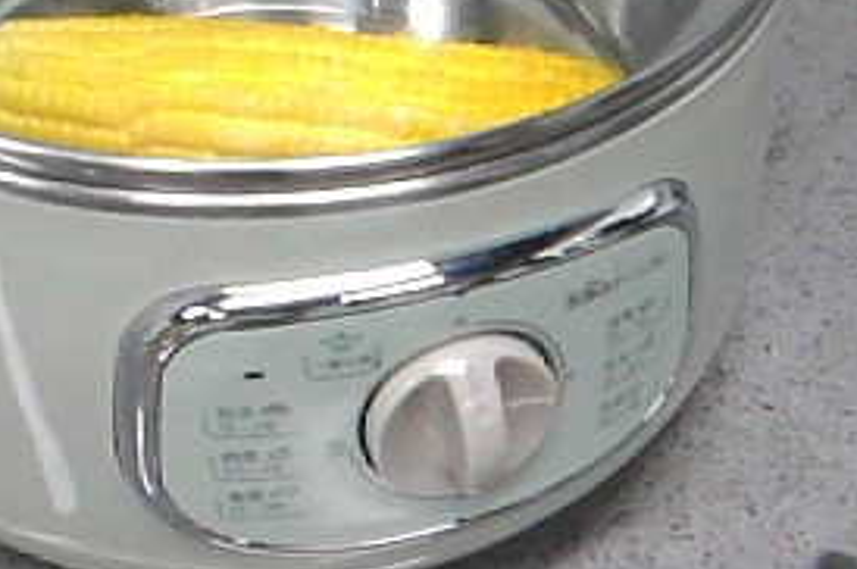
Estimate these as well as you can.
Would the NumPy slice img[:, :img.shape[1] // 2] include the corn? yes
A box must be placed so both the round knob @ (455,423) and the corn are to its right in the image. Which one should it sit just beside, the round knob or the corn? the corn
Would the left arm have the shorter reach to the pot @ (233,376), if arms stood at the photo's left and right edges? yes
